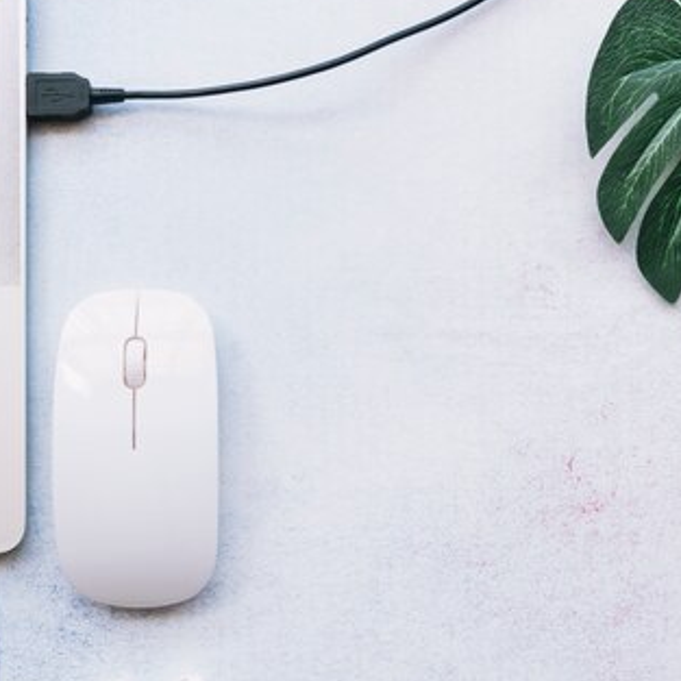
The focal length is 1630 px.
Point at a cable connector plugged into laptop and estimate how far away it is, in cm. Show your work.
Position in the image: (64, 96)
Opposite edges: (27, 96), (122, 98)
Apparent span = √((122 - 27)² + (98 - 96)²) = 95 px
Physical span ≈ 3.5 cm
Distance = focal length × physical span / apparent span = 1630 × 3.5 / 95 = 60.1 cm
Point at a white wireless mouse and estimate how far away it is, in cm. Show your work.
Position in the image: (138, 449)
Opposite edges: (133, 290), (138, 608)
Apparent span = √((138 - 133)² + (608 - 290)²) = 318 px
Physical span ≈ 11.0 cm
Distance = focal length × physical span / apparent span = 1630 × 11.0 / 318 = 56.4 cm
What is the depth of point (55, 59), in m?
0.601
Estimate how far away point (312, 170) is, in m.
0.604
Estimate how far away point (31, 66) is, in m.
0.600
